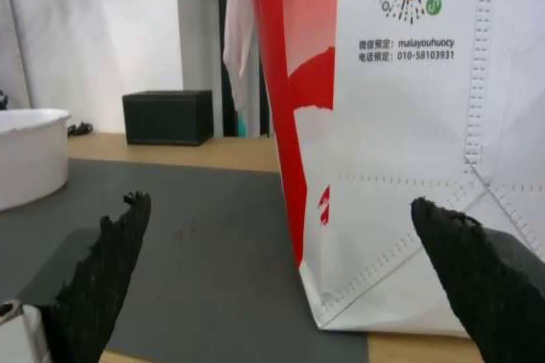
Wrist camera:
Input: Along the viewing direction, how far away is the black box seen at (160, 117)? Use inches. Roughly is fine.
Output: About 31 inches from the camera.
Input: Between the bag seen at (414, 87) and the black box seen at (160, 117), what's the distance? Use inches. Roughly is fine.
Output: Around 27 inches.
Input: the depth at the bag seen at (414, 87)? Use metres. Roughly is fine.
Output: Maybe 0.21 metres.
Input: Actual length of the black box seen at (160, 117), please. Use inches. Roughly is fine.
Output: Roughly 9 inches.
